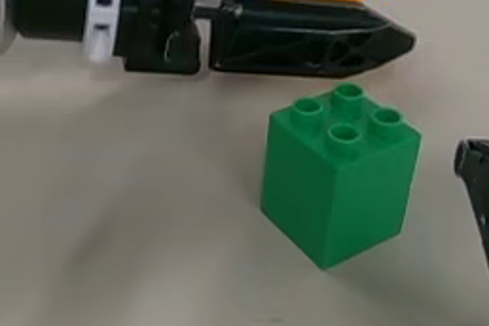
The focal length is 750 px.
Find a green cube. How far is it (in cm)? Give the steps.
Location: (340, 150)
Edge pixels: (266, 161), (409, 190)
Size in pixels = √((409 - 266)² + (190 - 161)²) = 146 px
Physical size ≈ 4.3 cm
Depth = focal length · physical size / size in pixels = 750 · 4.3 / 146 = 22.1 cm
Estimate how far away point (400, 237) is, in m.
0.23
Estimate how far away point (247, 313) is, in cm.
20.9
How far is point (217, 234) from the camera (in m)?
0.24
